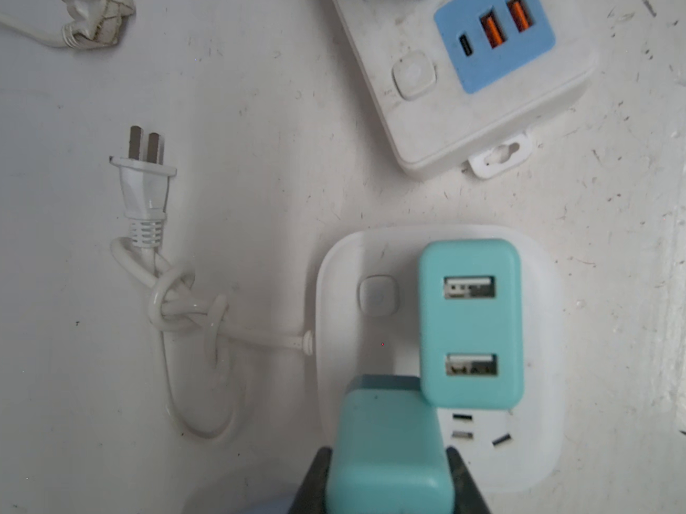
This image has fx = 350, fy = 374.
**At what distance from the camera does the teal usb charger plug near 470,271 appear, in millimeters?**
90 millimeters

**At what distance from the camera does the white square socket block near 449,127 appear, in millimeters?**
134 millimeters

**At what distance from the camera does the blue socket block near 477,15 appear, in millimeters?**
130 millimeters

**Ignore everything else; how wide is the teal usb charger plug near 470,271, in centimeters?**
2.6 centimeters

